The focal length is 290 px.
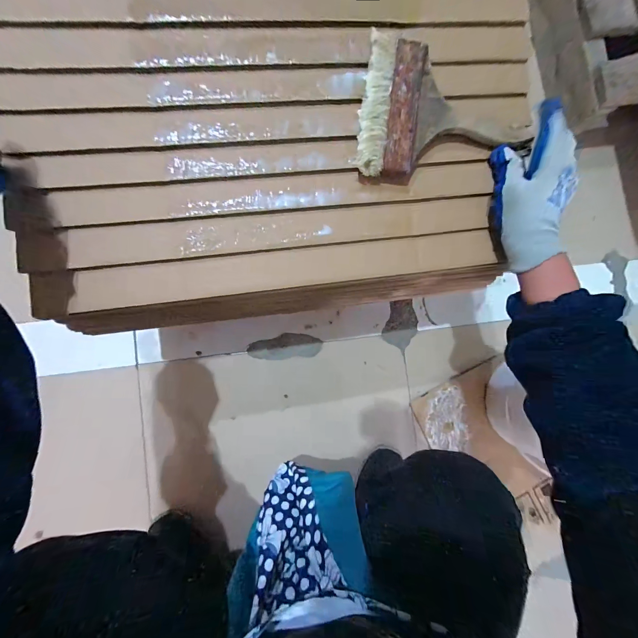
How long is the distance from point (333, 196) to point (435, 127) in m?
0.129

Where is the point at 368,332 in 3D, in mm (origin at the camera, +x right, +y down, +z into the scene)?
(98, 26, 579)

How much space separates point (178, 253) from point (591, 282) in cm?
82.5

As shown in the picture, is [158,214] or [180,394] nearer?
[158,214]

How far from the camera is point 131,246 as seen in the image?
30.3cm

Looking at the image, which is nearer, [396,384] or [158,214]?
[158,214]

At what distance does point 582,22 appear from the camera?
21.39 inches

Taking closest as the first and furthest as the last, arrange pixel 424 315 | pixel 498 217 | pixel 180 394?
pixel 498 217
pixel 180 394
pixel 424 315

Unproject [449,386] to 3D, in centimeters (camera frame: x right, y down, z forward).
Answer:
(25.9, 13.4, 58.3)

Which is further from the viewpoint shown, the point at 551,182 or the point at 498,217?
the point at 498,217

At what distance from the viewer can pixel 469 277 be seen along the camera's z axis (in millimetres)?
380

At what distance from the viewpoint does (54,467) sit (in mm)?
547

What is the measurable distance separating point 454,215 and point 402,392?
1.165ft

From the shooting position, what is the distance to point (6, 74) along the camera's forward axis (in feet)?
0.885

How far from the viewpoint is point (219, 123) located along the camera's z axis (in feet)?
1.007

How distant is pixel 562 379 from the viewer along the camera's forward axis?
0.958 feet

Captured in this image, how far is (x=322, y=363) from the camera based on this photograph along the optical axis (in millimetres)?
570

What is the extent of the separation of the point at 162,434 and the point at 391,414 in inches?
16.72

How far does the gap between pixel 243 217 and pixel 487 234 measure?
28.2 cm

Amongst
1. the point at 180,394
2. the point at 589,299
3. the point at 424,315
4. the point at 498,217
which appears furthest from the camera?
the point at 424,315

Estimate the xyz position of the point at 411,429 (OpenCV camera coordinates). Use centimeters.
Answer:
(18.0, 21.5, 57.0)

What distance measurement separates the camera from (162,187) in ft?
0.985

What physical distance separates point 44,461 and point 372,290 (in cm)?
65.7
